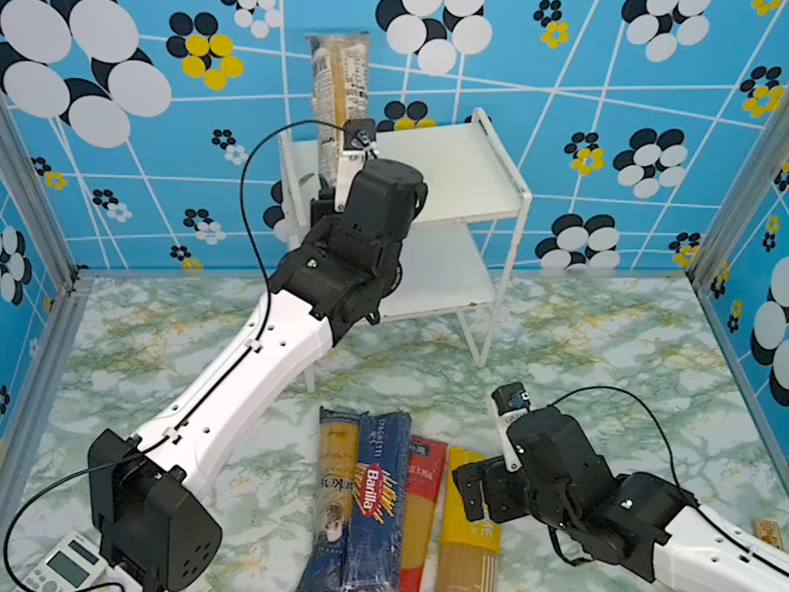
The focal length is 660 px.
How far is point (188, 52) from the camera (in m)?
0.952
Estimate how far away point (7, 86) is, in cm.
98.2
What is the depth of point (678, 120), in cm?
101.6
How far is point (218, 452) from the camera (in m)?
0.520
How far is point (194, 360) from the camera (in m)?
1.108
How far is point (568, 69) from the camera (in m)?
0.965
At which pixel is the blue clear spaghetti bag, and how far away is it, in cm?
(325, 572), 84.9 cm
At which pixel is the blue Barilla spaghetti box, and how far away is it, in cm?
(384, 442), 95.1 cm
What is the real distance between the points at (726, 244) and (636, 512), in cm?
80.0
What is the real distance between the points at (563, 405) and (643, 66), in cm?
51.5
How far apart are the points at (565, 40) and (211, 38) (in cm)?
49.7
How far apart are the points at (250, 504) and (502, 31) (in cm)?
75.5
